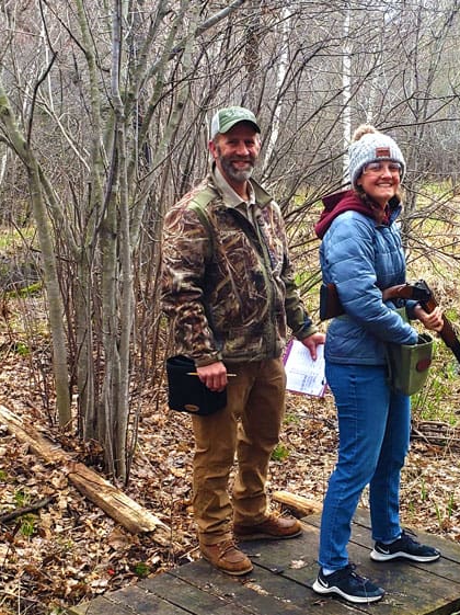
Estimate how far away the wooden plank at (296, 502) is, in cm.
488.7
